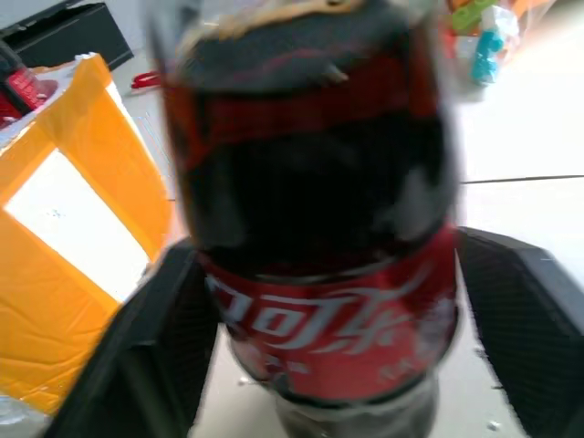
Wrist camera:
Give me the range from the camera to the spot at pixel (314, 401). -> Around 6.8 centimetres.
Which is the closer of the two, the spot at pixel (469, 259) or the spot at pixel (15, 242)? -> The closer one is the spot at pixel (469, 259).
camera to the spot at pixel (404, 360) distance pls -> 6.7 centimetres, roughly.
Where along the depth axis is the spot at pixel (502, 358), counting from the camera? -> The spot at pixel (502, 358) sits about 6.8 centimetres away.
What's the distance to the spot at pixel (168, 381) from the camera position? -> It's roughly 5.9 centimetres from the lens.
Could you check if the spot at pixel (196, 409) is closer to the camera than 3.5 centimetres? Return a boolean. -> False
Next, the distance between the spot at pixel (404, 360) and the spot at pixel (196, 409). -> 4.0 centimetres
